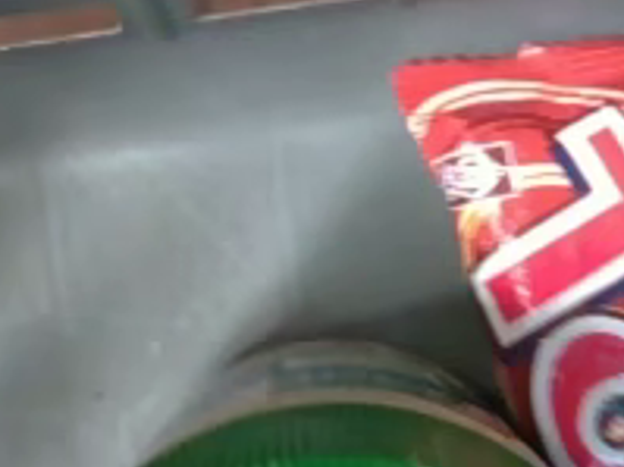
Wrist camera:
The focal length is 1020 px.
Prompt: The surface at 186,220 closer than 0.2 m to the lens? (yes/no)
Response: Yes.

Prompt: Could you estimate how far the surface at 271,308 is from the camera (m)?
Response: 0.169

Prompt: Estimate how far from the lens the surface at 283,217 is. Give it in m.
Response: 0.169

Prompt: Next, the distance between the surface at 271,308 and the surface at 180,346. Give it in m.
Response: 0.017

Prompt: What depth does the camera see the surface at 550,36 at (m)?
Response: 0.164

